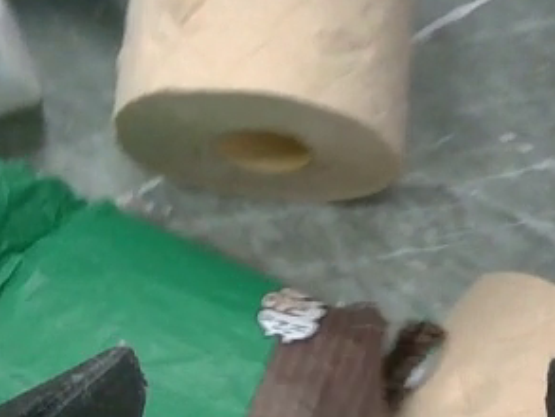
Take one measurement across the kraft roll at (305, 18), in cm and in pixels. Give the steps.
True size ~ 10.7 cm
Opposite edges: (129, 6), (409, 26)
Size in the image = sqrt((409 - 129)**2 + (26 - 6)**2) = 281 px
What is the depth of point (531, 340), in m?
0.251
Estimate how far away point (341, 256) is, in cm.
34.7
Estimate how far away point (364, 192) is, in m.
0.331
